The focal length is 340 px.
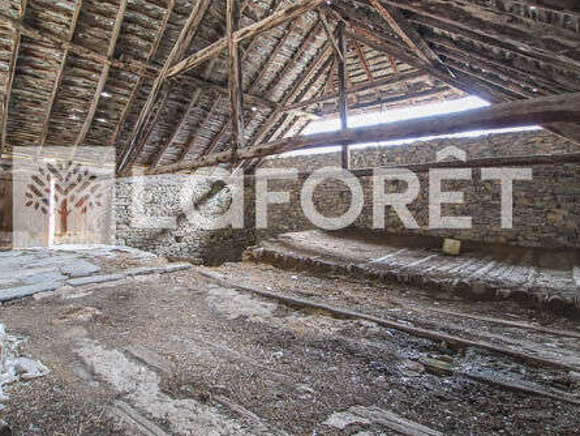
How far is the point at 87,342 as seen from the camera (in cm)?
288

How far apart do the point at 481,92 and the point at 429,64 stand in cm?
92

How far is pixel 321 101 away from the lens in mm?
8235

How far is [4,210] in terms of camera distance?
7.77 meters

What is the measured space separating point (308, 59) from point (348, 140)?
4.67m

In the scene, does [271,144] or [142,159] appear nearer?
[271,144]

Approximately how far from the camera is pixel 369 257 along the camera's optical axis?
613 centimetres

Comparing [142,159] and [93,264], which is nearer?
[93,264]

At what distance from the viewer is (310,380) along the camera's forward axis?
2474 mm

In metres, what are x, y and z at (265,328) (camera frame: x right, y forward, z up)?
(-0.27, 3.37, -1.06)

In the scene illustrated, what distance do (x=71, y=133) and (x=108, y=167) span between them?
136 centimetres

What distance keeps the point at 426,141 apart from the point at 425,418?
260 inches

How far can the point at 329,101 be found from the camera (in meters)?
9.13

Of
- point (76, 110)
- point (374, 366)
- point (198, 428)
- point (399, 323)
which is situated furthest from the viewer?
point (76, 110)

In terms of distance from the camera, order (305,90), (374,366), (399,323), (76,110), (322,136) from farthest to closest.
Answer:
1. (305,90)
2. (76,110)
3. (322,136)
4. (399,323)
5. (374,366)

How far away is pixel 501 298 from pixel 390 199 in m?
4.09

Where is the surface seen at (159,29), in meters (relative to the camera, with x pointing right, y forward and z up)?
(-2.43, 5.84, 3.48)

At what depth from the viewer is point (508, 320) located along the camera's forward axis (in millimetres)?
3672

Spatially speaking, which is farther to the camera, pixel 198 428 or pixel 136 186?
pixel 136 186

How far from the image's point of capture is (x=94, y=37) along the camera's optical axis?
5.58 metres

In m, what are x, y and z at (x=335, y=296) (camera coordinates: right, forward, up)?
(0.54, 4.39, -0.97)

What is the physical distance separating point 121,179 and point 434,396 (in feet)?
29.3

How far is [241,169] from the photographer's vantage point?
31.5ft
